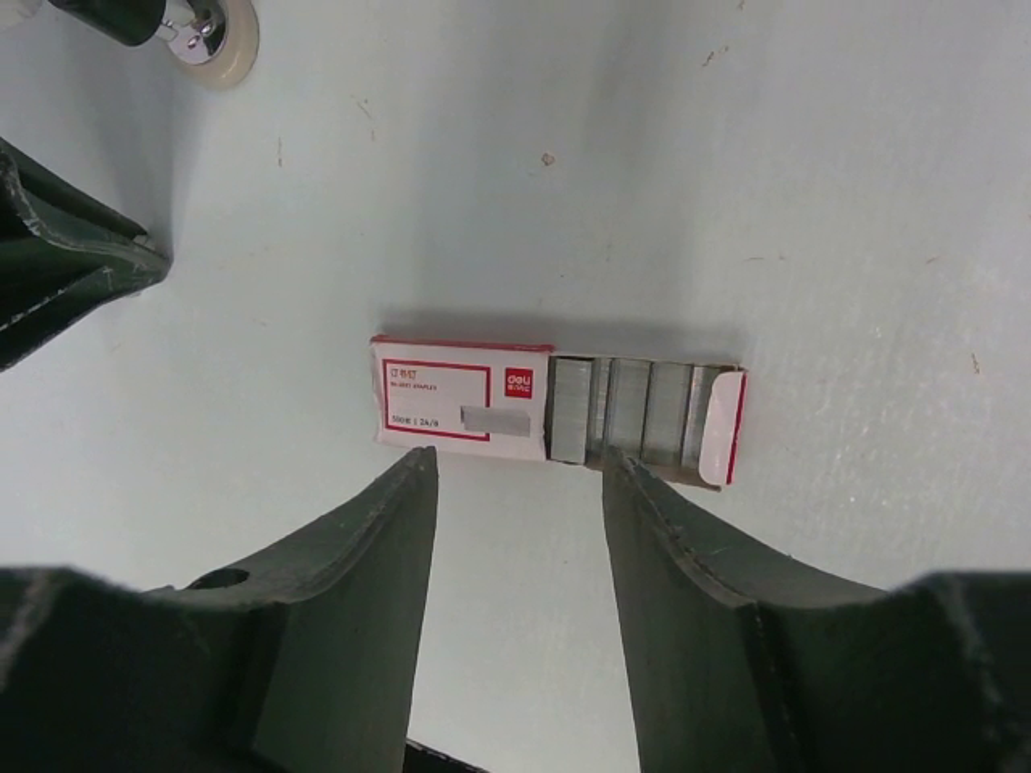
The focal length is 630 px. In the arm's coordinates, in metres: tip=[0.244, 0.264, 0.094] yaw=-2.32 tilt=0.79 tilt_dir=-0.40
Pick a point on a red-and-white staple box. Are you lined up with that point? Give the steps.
Red-and-white staple box: at (467, 400)
Spot straight below the gripper: (582, 414)
Error right in the picture ≈ -0.039 m
Error up in the picture ≈ 0.004 m
Picture right, in the arm's axes = (cos(yaw), sin(yaw)) = (cos(-2.32), sin(-2.32)) = (-0.681, -0.732)
Picture up, in the arm's axes = (-sin(yaw), cos(yaw)) = (0.732, -0.681)
Move = error right × picture right + error up × picture up = -0.039 × (-0.681, -0.732) + 0.004 × (0.732, -0.681) = (0.029, 0.026) m
Target = tip + move = (0.244, 0.264) + (0.029, 0.026) = (0.273, 0.290) m
Distance to move = √(0.029² + 0.026²) = 0.039 m
Lined up (within 0.02 m)? 0.039 ≥ 0.02, so no
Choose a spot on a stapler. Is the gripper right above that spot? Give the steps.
Stapler: at (178, 24)
Spot straight below the gripper: (582, 414)
Error right in the picture ≈ -0.139 m
Error up in the picture ≈ 0.132 m
Picture right, in the arm's axes = (cos(yaw), sin(yaw)) = (cos(-2.32), sin(-2.32)) = (-0.681, -0.732)
Picture up, in the arm's axes = (-sin(yaw), cos(yaw)) = (0.732, -0.681)
Move = error right × picture right + error up × picture up = -0.139 × (-0.681, -0.732) + 0.132 × (0.732, -0.681) = (0.191, 0.012) m
Target = tip + move = (0.244, 0.264) + (0.191, 0.012) = (0.435, 0.276) m
Distance to move = √(0.191² + 0.012²) = 0.191 m
Lined up (within 0.02 m)? 0.191 ≥ 0.02, so no
